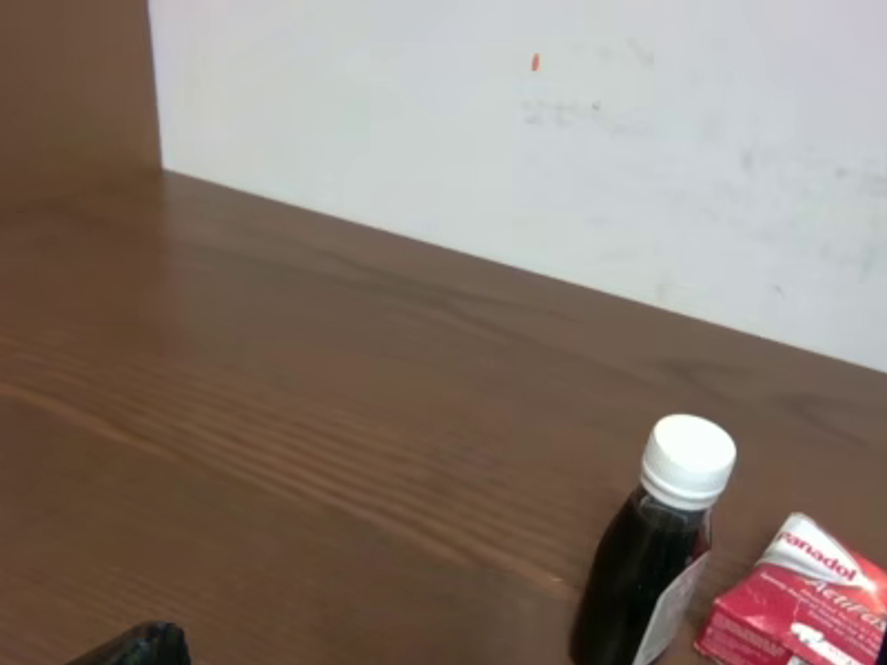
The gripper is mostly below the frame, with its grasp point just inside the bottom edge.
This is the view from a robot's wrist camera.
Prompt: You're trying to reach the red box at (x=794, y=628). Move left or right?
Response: The red box at (x=794, y=628)? right.

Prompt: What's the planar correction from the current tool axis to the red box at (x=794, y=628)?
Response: It's 11.2cm right and 13.5cm down in the gripper's frame.

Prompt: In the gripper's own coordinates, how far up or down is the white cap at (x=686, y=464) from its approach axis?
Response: It's 5.2cm down.

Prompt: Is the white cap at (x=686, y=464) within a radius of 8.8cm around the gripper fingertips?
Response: No

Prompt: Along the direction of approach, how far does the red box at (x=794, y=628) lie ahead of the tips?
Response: Estimated 14.6cm.

